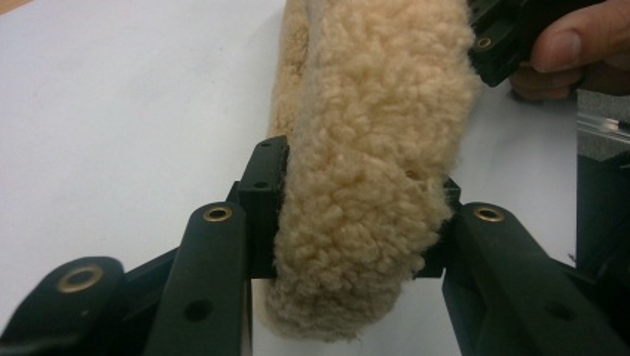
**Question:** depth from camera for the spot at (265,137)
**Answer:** 0.207 m

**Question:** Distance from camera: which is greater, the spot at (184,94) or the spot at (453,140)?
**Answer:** The spot at (184,94)

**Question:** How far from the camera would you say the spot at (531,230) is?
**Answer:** 0.162 m

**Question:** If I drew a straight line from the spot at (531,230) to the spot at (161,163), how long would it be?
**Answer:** 0.209 m

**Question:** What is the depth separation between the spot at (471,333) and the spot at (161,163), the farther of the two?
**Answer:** 0.126 m

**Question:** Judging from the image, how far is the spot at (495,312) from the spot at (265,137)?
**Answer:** 0.170 m

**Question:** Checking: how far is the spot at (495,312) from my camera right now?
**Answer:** 0.058 m

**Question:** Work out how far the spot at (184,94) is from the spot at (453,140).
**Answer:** 0.214 m

